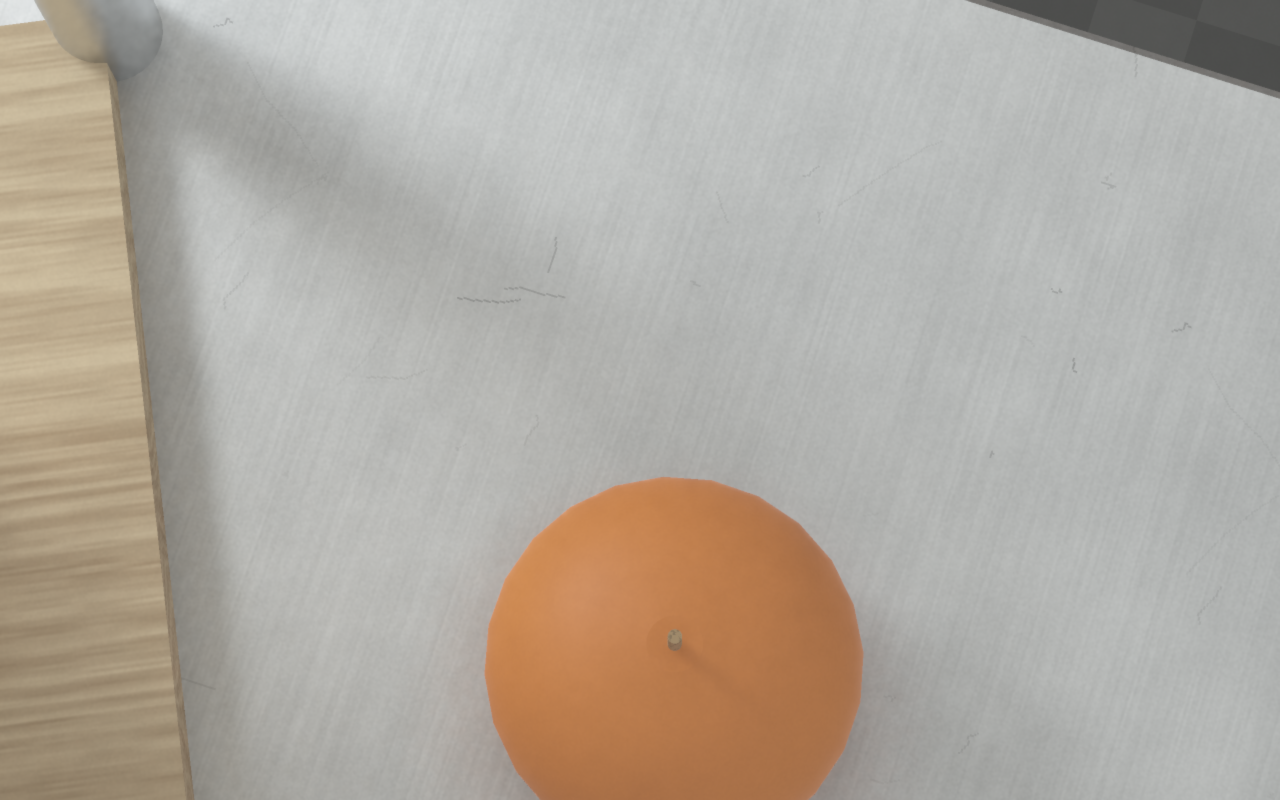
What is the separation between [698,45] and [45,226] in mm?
135

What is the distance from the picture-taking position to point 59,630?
2.196 feet

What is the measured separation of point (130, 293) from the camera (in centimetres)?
68.2

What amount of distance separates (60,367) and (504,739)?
118 mm

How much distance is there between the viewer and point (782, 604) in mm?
623

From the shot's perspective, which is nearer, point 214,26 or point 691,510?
point 691,510

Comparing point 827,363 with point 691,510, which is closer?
point 691,510

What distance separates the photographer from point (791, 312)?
2.277 ft

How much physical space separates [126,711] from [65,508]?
0.041 m

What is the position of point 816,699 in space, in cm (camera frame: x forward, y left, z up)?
(62.5, -3.1, -5.3)

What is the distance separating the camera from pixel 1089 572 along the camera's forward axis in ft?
2.242

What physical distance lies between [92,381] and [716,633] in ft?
0.465

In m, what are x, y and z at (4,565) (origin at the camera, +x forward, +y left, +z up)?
(0.672, 0.122, -0.032)

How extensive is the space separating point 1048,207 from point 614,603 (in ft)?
0.453

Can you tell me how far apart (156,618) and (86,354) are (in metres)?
0.054

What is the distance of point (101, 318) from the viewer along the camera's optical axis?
681 millimetres

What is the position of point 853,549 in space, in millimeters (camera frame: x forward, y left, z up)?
(685, -42, -29)

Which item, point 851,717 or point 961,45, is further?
point 961,45

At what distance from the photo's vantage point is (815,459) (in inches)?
27.09

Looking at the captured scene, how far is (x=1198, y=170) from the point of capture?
699mm

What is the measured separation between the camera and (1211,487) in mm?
687
